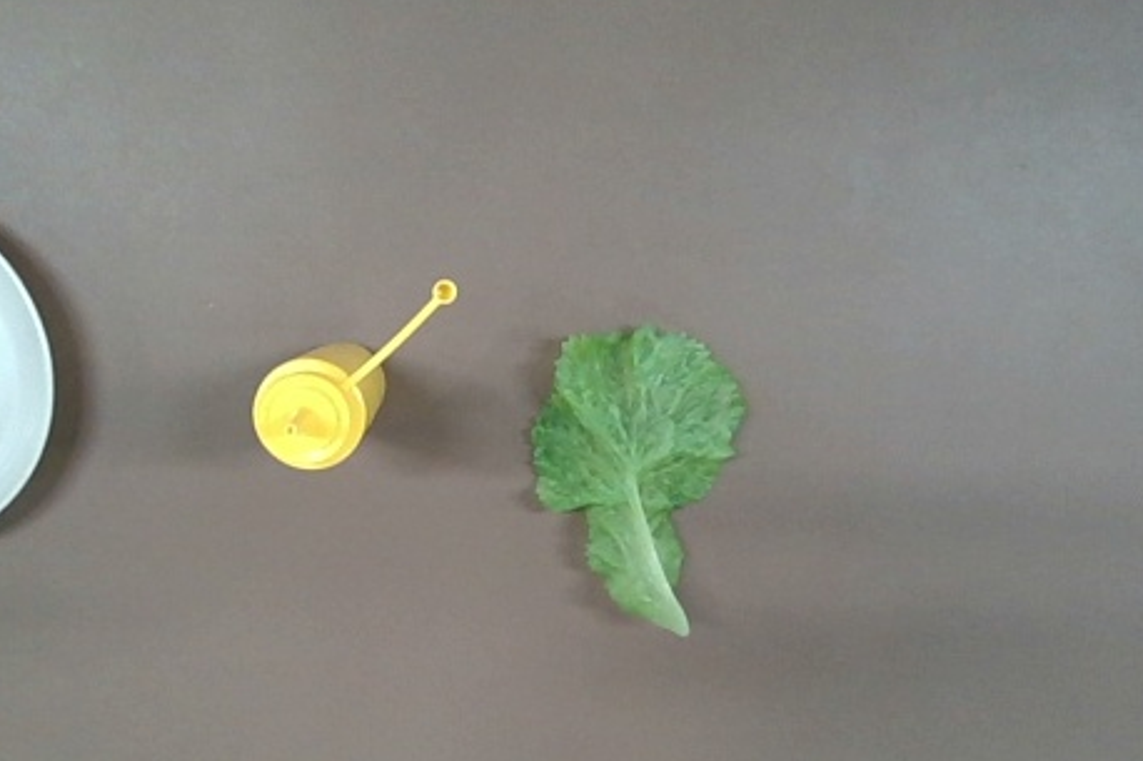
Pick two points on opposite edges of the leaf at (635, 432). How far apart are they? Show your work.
Physical size ≈ 13.9 cm
Edge pixels: (598, 573), (663, 332)
Size in the image = √((663 - 598)² + (573 - 332)²) = 250 px
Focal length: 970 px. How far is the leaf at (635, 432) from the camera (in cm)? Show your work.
Distance = focal length · physical size / size in the image = 970 · 13.9 / 250 = 53.9 cm
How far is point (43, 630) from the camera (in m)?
0.575
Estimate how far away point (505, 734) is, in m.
0.592
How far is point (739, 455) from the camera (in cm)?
55.7
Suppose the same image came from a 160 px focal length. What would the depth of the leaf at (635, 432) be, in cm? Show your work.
Distance = focal length · physical size / size in the image = 160 · 13.9 / 250 = 8.9 cm
